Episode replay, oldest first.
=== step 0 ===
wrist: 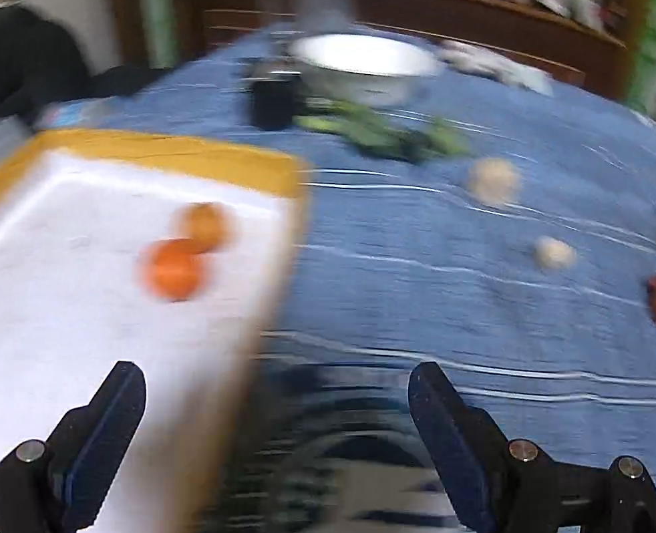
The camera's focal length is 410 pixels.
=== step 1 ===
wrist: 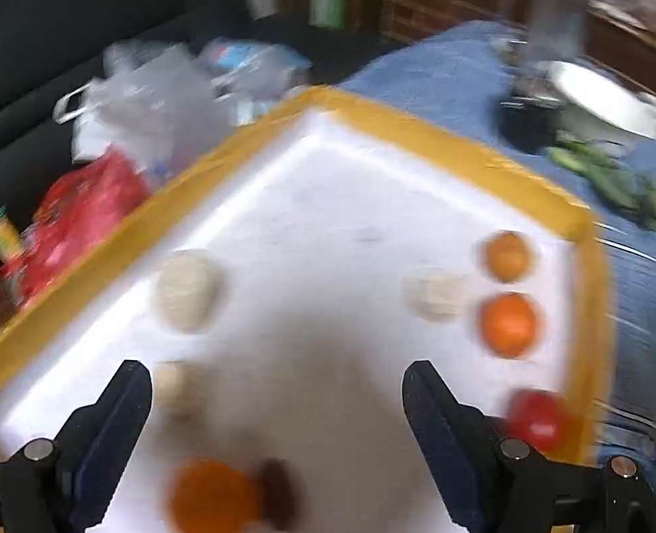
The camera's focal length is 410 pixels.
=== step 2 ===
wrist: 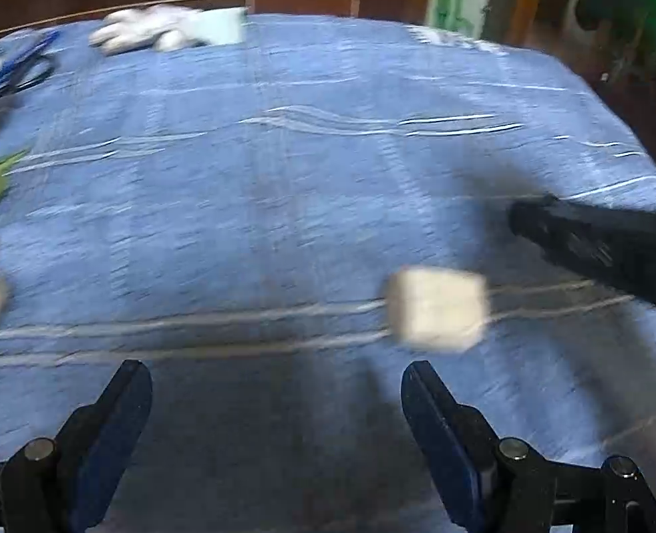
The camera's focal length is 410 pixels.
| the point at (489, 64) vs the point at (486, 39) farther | The point at (486, 39). |
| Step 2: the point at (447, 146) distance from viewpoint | 0.245m. |
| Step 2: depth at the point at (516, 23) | 0.661m. |
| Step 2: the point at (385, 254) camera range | 0.181m. |
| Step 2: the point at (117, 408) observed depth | 0.081m. |
